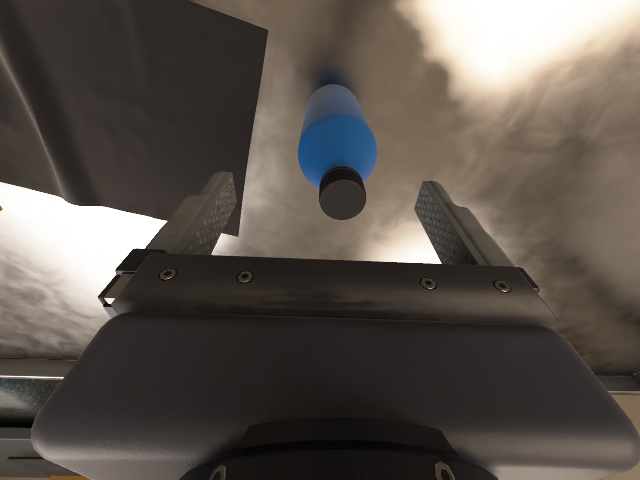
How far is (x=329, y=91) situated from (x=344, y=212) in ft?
0.58

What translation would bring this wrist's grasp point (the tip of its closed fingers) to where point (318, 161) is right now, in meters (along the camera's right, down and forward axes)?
(-0.005, -0.028, 0.034)

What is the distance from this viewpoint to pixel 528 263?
1.641 ft

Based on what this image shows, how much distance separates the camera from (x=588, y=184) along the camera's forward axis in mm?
398

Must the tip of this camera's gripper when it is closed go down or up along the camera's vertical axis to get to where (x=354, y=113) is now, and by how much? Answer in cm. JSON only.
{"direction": "up", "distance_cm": 7.3}

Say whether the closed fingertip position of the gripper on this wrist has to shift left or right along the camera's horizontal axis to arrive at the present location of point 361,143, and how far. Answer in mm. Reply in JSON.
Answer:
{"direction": "right", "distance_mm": 27}

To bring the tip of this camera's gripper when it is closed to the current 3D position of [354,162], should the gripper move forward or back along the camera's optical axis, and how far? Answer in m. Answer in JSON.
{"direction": "forward", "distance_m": 0.028}

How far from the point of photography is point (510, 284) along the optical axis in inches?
2.93

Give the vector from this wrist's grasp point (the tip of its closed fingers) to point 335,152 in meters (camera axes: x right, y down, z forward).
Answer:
(0.007, -0.033, 0.028)

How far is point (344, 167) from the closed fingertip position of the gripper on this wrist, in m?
0.02

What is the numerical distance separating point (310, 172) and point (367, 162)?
0.147 feet

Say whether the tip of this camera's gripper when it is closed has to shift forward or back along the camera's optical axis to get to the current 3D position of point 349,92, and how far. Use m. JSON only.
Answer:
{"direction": "forward", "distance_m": 0.139}

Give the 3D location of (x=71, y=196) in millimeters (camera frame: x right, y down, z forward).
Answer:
(-377, -66, 402)

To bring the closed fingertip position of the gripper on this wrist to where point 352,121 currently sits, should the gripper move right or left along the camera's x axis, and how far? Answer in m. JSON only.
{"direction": "right", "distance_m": 0.020}

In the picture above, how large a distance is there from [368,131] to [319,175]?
0.178 ft

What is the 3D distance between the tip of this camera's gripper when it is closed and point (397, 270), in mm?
94

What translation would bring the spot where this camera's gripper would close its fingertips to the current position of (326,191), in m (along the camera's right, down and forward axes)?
(0.000, 0.000, 0.002)

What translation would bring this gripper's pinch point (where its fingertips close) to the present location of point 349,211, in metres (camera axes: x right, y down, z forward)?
(0.015, 0.011, 0.011)

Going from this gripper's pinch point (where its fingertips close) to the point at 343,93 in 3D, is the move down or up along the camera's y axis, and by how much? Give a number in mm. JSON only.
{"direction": "up", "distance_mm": 122}

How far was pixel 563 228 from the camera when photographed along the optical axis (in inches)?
17.68
